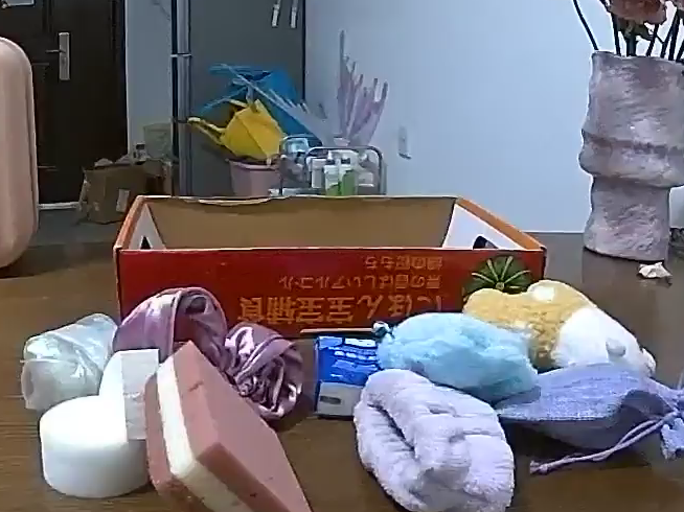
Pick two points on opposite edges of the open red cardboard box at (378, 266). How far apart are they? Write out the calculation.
Actual size ≈ 33.0 cm
Edge pixels: (114, 266), (546, 266)
Size in pixels = 546 - 114 = 432 px
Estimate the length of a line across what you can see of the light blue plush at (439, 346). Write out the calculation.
Actual size ≈ 8.9 cm
Edge pixels: (387, 330), (537, 376)
Size in pixels = √((537 - 387)² + (376 - 330)²) = 157 px
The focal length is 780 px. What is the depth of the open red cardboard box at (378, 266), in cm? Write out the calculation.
Distance = focal length × actual size / size in pixels = 780 × 33.0 / 432 = 59.6 cm
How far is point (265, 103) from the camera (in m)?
2.94
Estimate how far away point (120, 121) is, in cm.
494.2
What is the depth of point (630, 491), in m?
0.38
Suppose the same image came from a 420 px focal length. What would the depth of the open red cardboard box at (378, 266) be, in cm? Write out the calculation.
Distance = focal length × actual size / size in pixels = 420 × 33.0 / 432 = 32.1 cm
